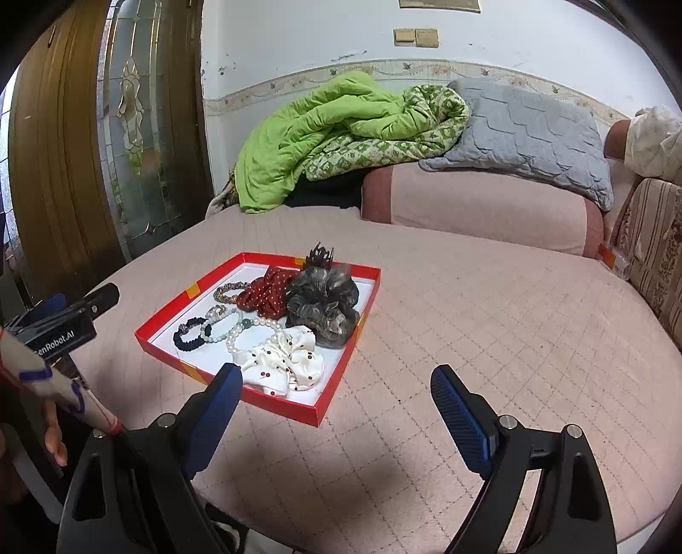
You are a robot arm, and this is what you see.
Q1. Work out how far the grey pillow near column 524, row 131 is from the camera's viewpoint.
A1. ~50.6 centimetres.

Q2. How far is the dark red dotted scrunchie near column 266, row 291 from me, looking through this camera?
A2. ~32.9 centimetres.

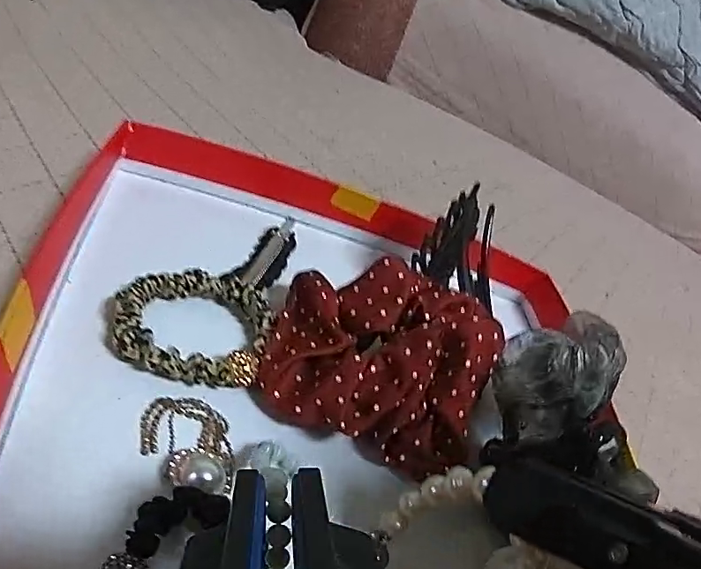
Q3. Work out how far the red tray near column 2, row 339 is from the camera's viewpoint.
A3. ~12.9 centimetres.

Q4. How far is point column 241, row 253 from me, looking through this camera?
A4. ~24.4 centimetres.

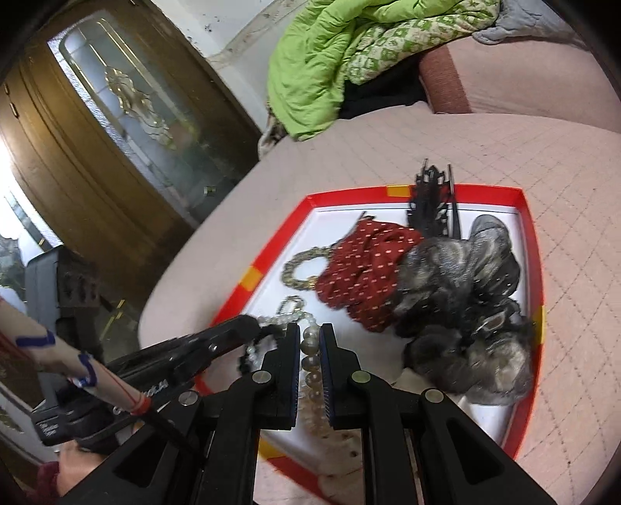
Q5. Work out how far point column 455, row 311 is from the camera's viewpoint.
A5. ~10.3 centimetres.

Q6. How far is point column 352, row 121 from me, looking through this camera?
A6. ~51.9 centimetres.

